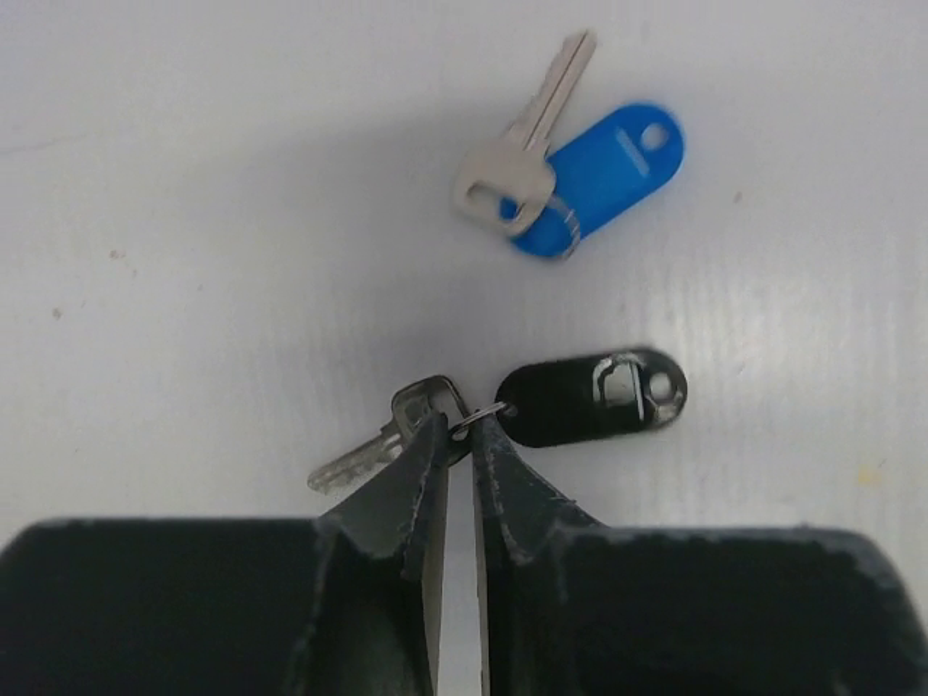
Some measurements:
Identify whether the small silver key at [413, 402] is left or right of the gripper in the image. left
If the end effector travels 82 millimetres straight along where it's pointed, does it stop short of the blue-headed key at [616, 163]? No.
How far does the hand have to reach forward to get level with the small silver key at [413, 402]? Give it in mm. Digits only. 6
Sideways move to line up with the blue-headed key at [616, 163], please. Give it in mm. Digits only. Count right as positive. 36
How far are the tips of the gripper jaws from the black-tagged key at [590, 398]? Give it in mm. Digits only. 33
